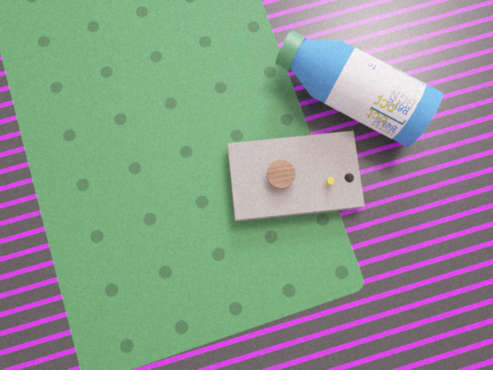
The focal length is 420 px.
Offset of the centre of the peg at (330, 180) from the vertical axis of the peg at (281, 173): 1.6in
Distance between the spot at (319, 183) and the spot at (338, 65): 3.7in
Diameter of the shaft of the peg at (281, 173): 0.9in
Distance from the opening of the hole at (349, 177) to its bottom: 0.5in
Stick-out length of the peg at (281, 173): 0.3in
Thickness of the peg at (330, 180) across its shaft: 0.2in
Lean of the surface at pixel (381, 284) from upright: 90°
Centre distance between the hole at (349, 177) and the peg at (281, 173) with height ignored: 2.2in
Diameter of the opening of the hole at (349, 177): 0.3in
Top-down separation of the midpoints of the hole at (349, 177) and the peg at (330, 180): 0.7in
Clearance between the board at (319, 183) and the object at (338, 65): 0.3in
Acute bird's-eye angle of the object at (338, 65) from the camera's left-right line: 29°
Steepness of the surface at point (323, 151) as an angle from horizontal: 0°
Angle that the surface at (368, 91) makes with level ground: 26°
